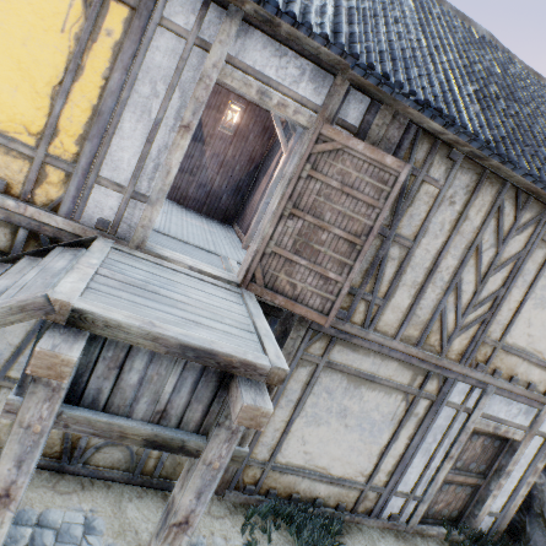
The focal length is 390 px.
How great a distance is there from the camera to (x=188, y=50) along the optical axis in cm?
397

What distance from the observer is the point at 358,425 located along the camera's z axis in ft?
20.1

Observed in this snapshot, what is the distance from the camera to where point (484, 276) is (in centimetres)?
576

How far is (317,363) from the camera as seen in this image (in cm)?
557

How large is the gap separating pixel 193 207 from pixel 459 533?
8.59 meters

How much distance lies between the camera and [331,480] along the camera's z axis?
6304mm

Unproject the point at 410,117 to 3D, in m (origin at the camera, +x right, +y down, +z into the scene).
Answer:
(1.63, -1.86, 4.51)

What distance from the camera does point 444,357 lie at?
20.0 feet

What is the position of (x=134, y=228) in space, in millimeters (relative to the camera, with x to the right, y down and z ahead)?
(-1573, -514, 4474)

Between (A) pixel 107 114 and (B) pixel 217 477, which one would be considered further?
(A) pixel 107 114

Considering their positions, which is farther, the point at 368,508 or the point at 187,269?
the point at 368,508

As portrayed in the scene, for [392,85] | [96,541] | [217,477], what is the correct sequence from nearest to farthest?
[217,477]
[392,85]
[96,541]

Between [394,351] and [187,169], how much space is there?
21.0ft

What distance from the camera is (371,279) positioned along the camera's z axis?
5.36 metres

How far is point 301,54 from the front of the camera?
4.21 metres

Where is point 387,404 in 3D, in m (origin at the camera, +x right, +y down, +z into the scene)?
(1.75, 1.99, 6.12)

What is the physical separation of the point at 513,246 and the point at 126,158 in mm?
5427

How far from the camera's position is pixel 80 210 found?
426cm

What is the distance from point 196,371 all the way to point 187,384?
136 millimetres

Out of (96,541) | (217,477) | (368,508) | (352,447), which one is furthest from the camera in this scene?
(368,508)

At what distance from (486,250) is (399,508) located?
4567 millimetres

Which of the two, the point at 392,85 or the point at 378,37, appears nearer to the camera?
the point at 392,85

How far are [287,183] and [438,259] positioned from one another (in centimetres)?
247
